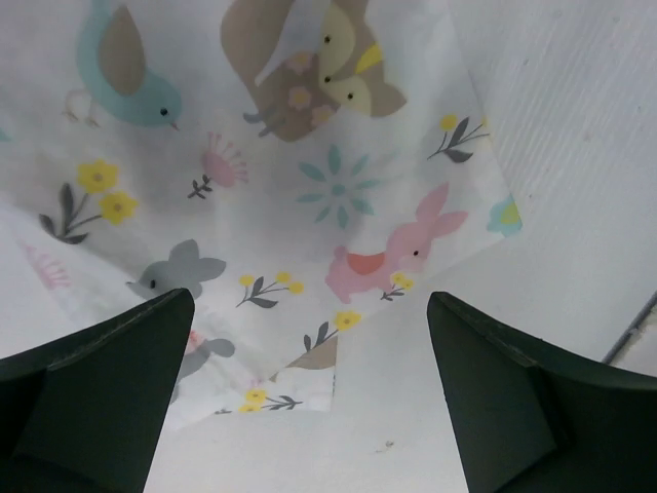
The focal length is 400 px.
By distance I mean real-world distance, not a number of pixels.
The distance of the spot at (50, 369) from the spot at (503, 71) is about 18.1 cm.
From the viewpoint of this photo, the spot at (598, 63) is 16.5 cm away.
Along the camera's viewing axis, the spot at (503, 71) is 16.3 cm out.
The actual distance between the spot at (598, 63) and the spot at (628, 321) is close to 17.3 cm.
